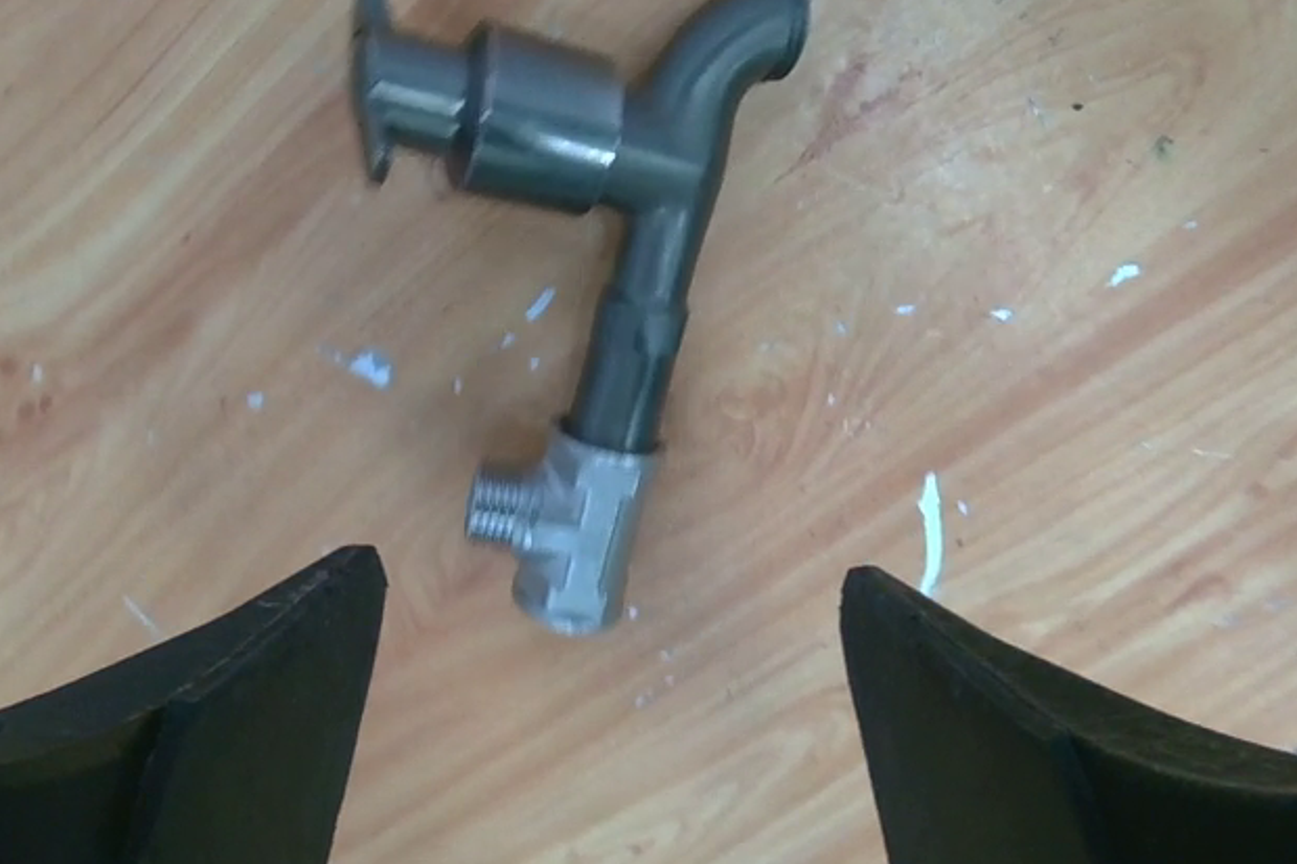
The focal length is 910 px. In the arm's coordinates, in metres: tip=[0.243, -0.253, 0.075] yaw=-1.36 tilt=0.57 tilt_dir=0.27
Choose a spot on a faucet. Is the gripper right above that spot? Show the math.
Faucet: at (563, 139)
Where the gripper would land: (620, 500)
Offset right in the image: about -0.010 m
Offset up in the image: about 0.069 m
Image right, in the arm's axes = (cos(yaw), sin(yaw)) = (cos(-1.36), sin(-1.36)) = (0.209, -0.978)
Image up, in the arm's axes = (-sin(yaw), cos(yaw)) = (0.978, 0.209)
Move = offset right * image right + offset up * image up = -0.010 * (0.209, -0.978) + 0.069 * (0.978, 0.209) = (0.065, 0.024) m
Goal = tip + move = (0.243, -0.253) + (0.065, 0.024) = (0.308, -0.229) m
Length of the move = sqrt(0.065^2 + 0.024^2) = 0.069 m
Lined up (within 0.02 m)? 0.069 >= 0.02, so no
